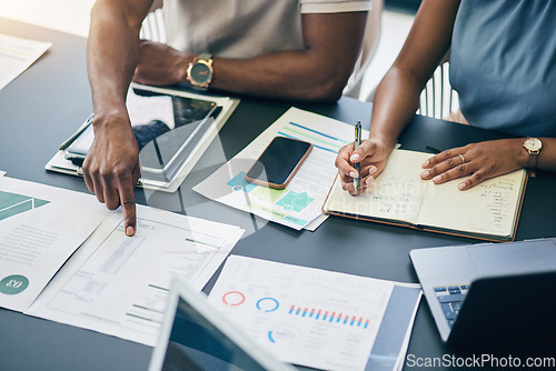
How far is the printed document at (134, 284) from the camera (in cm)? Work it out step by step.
Opposite edges: (26, 313), (243, 231)
Real span parallel to the image plane: about 41.6 cm
Apparent span = sqrt((243 - 26)^2 + (313 - 231)^2) = 232 px
Focal length: about 560 px
Distance from the camera = focal length * real span / apparent span = 560 * 41.6 / 232 = 100.4 cm
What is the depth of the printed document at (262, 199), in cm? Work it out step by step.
Opposite edges: (203, 179), (326, 219)
Real span parallel to the image plane: about 27.7 cm
Apparent span = sqrt((326 - 203)^2 + (219 - 179)^2) = 129 px
Distance from the camera = focal length * real span / apparent span = 560 * 27.7 / 129 = 120.2 cm
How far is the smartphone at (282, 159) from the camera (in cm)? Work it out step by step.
Opposite edges: (245, 179), (312, 145)
Real span parallel to the image plane: about 16.6 cm
Apparent span = sqrt((312 - 245)^2 + (179 - 145)^2) = 75 px
Distance from the camera = focal length * real span / apparent span = 560 * 16.6 / 75 = 123.9 cm
